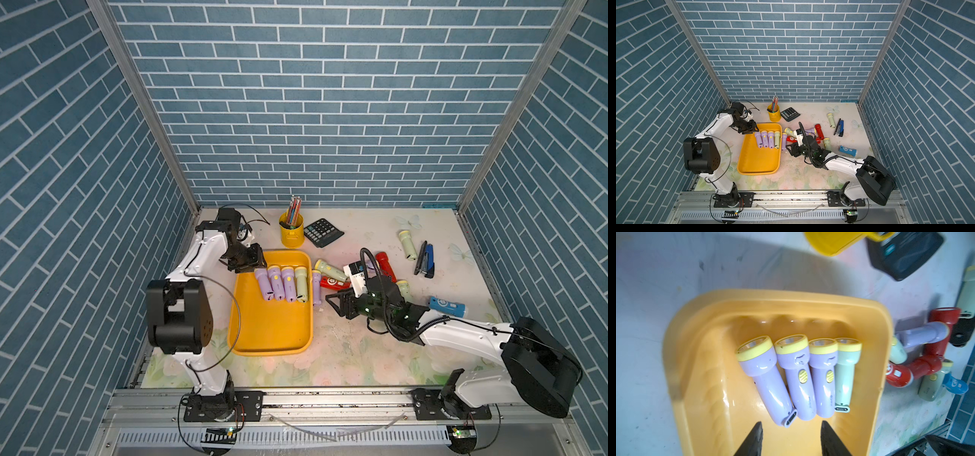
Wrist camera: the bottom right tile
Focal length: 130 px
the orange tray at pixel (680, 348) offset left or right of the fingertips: left: 8.3 centimetres
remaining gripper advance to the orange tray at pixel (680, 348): 2.3 centimetres
